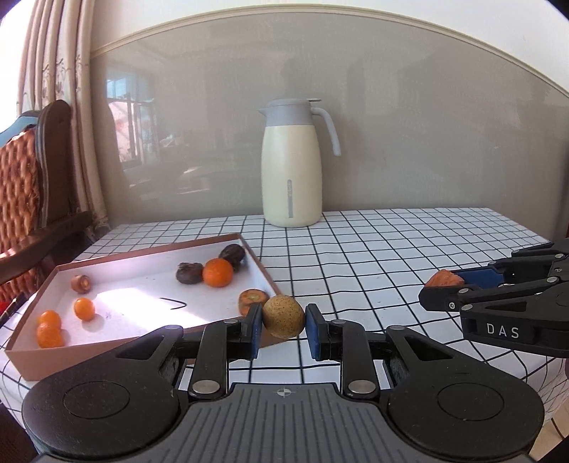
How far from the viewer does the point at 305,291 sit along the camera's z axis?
348 mm

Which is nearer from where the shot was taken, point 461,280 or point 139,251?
point 461,280

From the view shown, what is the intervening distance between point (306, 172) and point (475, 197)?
1.916ft

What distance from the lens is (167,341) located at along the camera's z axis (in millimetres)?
81

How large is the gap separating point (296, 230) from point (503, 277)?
1.414 feet

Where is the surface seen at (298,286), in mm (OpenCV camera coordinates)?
(20, 55, 362)

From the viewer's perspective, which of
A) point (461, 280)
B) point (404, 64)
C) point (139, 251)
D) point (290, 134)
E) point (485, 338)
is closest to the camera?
point (485, 338)

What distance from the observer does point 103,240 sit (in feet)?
1.801

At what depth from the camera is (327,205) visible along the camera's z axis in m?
0.686

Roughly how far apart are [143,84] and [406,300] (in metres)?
0.766

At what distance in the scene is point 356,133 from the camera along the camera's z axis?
0.616m

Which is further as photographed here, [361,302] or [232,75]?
[232,75]

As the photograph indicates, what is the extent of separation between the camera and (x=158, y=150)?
0.618m

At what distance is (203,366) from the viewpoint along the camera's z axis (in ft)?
0.228

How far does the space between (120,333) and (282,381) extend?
0.199 metres

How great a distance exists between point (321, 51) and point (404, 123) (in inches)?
11.27

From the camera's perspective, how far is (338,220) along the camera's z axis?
59.7cm

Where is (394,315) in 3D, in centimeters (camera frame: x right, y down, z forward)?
(12.9, 8.1, 28.8)

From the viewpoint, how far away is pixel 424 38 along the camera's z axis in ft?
1.631

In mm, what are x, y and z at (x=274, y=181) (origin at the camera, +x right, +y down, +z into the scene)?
(-20, -131, 531)

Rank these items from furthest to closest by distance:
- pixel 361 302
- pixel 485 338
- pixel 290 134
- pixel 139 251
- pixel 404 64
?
pixel 404 64
pixel 290 134
pixel 139 251
pixel 361 302
pixel 485 338

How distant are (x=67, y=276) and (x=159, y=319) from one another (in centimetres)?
21.4

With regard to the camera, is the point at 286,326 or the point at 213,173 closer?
the point at 286,326
